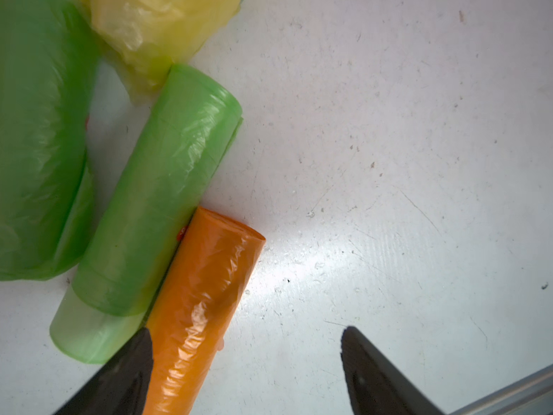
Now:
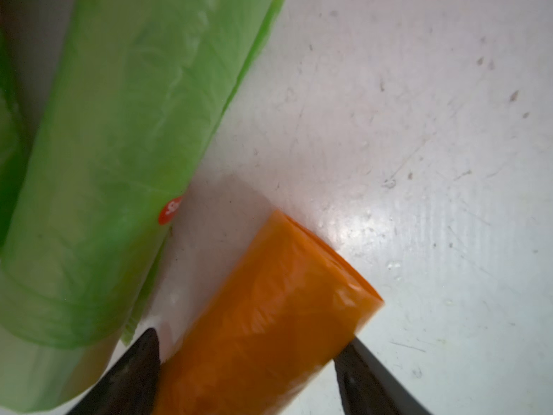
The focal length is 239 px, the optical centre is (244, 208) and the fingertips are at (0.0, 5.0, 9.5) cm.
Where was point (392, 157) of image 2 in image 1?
[310, 199]
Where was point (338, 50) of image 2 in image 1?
[275, 142]
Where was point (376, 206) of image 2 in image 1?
[304, 228]
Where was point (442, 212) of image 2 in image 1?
[344, 231]
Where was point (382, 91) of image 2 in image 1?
[301, 163]
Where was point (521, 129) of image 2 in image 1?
[380, 182]
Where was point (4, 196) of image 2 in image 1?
[83, 227]
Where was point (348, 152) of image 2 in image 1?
[284, 196]
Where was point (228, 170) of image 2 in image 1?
[213, 208]
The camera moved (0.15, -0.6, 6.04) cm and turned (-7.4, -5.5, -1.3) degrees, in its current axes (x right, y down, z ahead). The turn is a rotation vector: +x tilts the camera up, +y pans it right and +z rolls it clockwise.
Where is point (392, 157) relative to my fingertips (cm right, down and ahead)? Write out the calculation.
In image 1: (310, 199)
Lens distortion: small
Corrected for the turn = (310, 199) rotated by (7.4, 5.5, 1.3) degrees = (337, 169)
Shift in x = 337 - 392 = -55 px
Pixels from centre = 337 - 244 = 93 px
Depth = (focal length * move right - pixels from centre * move ahead) / shift = (239 * 0.15 - 93 * 6.04) / (-55) = (35.85 - 561.72) / (-55) = -525.87 / (-55) = 9.6 cm
Right of the camera = (x - centre x) * depth / focal length = (392 - 244) * 9.6 / 239 = 5.9 cm
Down from the camera = (y - centre y) * depth / focal length = (157 - 208) * 9.6 / 239 = -2.0 cm
From the fingertips = (right, down, depth) - fingertips = (5.9, -2.0, 9.6) - (0.0, 5.0, 9.5) = (5.9, -7.0, 0.1) cm
Between the fingers? no
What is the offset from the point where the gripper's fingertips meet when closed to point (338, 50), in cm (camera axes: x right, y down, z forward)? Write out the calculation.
In image 1: (275, 142)
Lens distortion: small
Corrected for the turn = (275, 142) rotated by (7.4, 5.5, 1.3) degrees = (303, 107)
Shift in y = 107 - 50 = 57 px
Pixels from centre = 107 - 208 = -101 px
Depth = (focal length * move down - pixels from centre * move ahead) / shift = (239 * (-0.6) - (-101) * 6.04) / 57 = (-143.4 - (-610.04)) / 57 = 466.64 / 57 = 8.2 cm
Right of the camera: about 3.2 cm
Down from the camera: about -5.1 cm
From the fingertips = (right, down, depth) - fingertips = (3.2, -5.1, 8.2) - (0.0, 5.0, 9.5) = (3.2, -10.1, -1.3) cm
Between the fingers? no
